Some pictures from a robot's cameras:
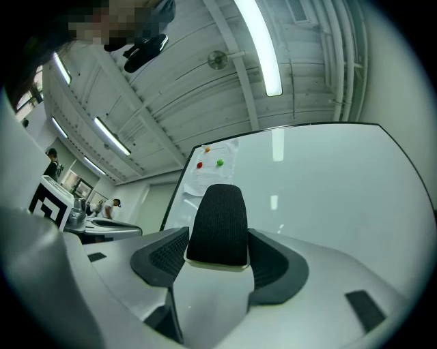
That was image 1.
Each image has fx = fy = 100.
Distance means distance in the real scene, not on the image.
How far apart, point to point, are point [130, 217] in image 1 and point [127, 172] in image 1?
Roughly 209 centimetres in a straight line.
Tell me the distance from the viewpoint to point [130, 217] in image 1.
Roughly 245 centimetres.
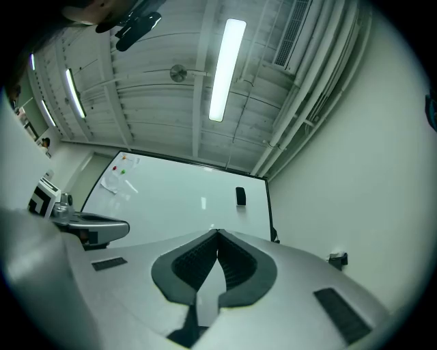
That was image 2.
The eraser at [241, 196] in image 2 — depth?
Roughly 59 centimetres.
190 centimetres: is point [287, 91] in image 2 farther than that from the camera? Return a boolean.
False
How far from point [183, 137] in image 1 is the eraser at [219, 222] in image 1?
Approximately 218 centimetres.
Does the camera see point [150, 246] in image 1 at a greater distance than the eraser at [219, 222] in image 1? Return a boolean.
False
